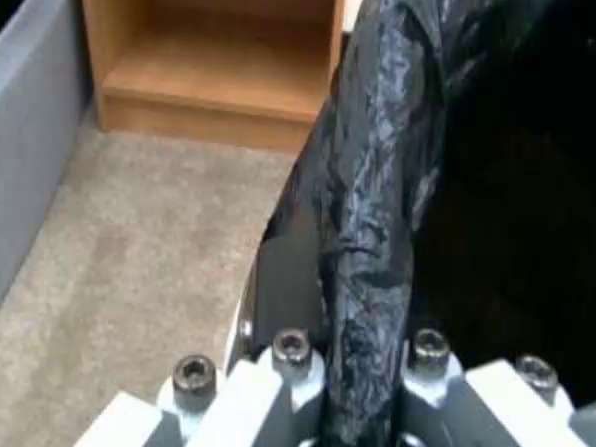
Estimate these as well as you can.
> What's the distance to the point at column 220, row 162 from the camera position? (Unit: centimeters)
80.1 centimetres.
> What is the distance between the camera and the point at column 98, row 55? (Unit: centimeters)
76.8 centimetres.
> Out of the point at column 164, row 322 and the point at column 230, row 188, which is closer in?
The point at column 164, row 322.
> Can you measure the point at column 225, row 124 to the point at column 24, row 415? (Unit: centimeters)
45.1 centimetres.
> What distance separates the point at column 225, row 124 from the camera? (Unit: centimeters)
81.4 centimetres.
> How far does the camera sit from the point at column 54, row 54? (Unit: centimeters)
68.6 centimetres.
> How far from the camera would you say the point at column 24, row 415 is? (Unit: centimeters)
49.5 centimetres.
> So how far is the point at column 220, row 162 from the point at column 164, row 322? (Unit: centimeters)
27.1 centimetres.
